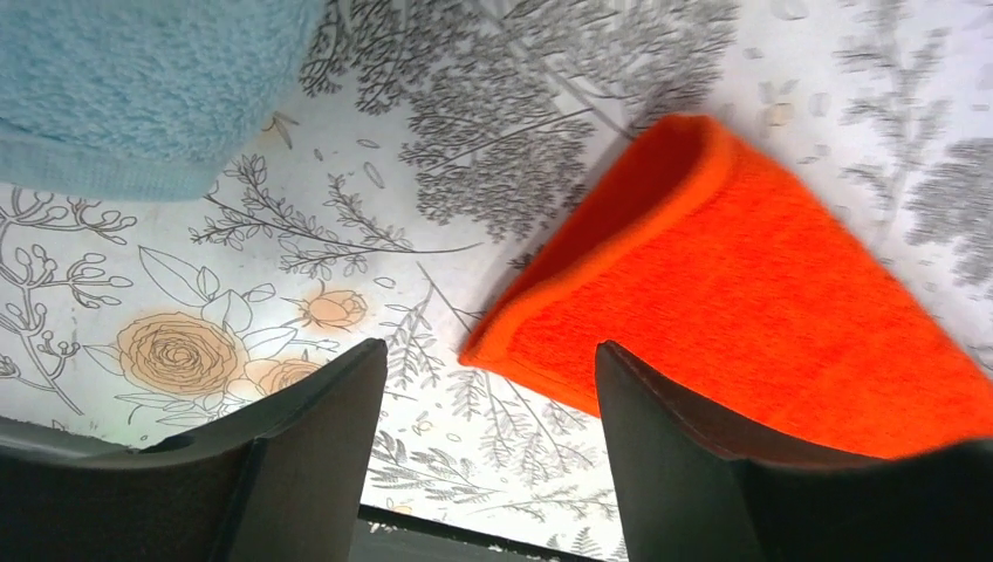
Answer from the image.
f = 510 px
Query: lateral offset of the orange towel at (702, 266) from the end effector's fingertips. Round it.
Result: right: 8 cm
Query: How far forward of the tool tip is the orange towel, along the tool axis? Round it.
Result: around 5 cm
